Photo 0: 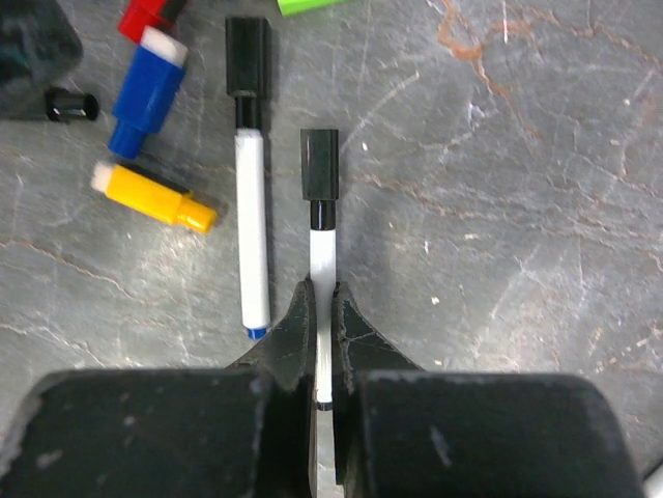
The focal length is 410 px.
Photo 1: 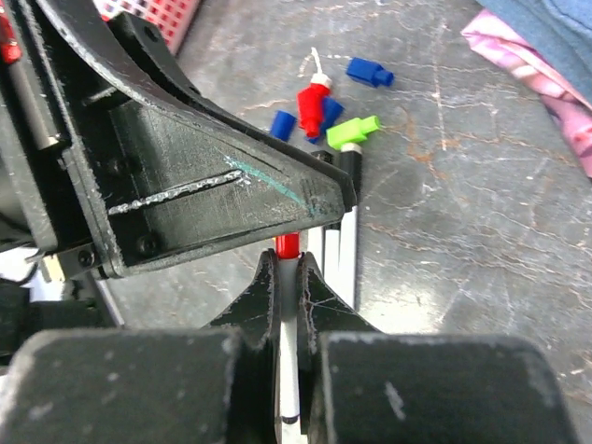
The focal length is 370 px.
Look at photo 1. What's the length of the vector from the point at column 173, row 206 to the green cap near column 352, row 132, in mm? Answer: About 144 mm apart.
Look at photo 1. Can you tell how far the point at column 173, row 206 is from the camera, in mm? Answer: Depth: 131 mm.
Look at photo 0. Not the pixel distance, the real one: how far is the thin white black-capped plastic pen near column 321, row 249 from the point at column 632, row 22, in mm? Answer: The distance is about 125 mm.
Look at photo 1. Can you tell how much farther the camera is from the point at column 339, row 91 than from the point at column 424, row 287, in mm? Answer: 60 mm farther.
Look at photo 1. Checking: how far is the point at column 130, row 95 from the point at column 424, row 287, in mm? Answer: roughly 172 mm
